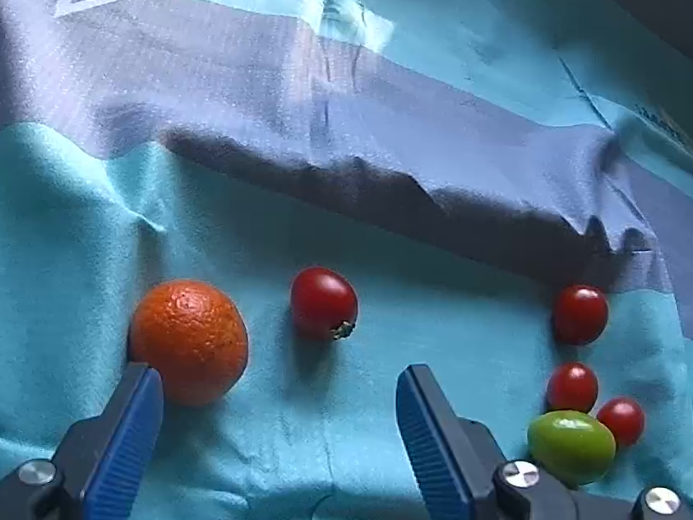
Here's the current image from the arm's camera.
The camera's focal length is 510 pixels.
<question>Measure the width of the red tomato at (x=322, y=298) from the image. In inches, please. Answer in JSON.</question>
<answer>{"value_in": 1.0}</answer>
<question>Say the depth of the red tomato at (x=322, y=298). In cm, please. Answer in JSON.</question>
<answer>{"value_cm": 18.8}</answer>
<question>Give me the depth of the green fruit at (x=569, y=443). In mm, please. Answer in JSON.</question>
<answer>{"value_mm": 179}</answer>
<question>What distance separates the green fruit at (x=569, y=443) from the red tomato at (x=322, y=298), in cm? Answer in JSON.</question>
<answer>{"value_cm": 12.5}</answer>
